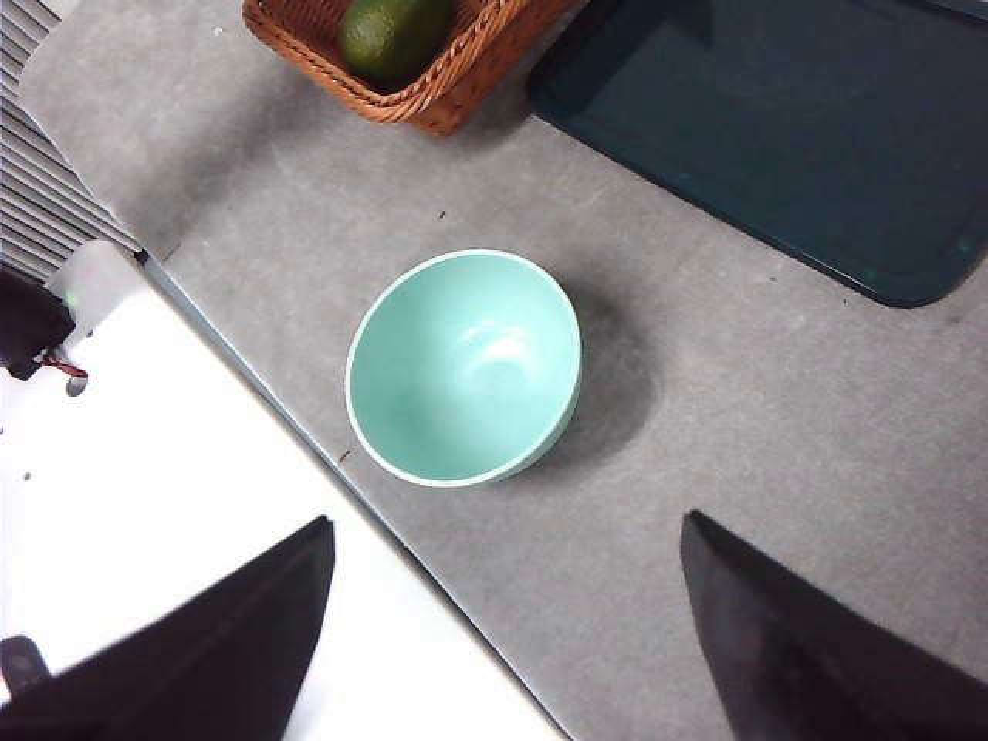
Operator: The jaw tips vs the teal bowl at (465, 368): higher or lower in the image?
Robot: In the image, the jaw tips appear lower than the teal bowl at (465, 368).
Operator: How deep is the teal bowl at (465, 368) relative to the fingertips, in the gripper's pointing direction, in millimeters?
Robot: The teal bowl at (465, 368): 258 mm.
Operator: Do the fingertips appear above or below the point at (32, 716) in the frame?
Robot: The fingertips appear above the point at (32, 716) in the frame.
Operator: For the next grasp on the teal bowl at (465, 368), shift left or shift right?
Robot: My answer: left.
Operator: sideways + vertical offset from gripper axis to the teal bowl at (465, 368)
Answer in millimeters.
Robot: It's 23 mm left and 68 mm down in the gripper's frame.
